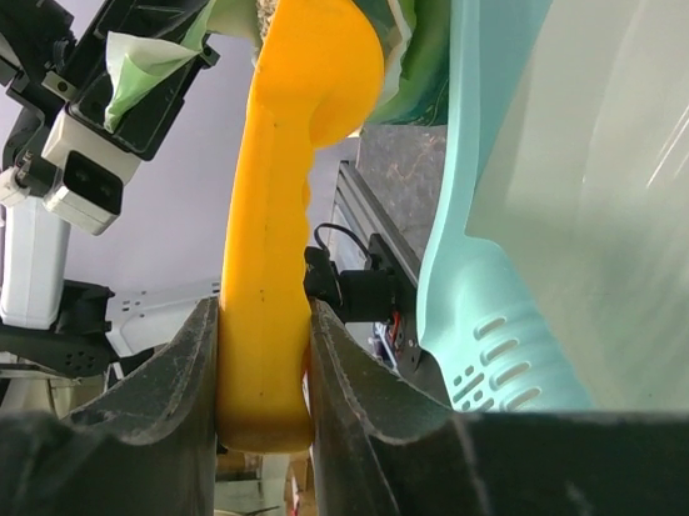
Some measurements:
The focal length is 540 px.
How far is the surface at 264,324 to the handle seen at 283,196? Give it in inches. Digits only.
1.5
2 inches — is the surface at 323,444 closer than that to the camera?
no
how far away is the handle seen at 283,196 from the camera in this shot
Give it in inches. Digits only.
5.7
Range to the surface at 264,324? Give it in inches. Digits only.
5.0
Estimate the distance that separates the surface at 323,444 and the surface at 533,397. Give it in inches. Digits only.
7.3
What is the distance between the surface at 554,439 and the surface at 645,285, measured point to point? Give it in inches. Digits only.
12.5
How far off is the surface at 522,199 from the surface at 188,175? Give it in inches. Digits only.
25.3
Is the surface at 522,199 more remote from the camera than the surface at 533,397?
yes
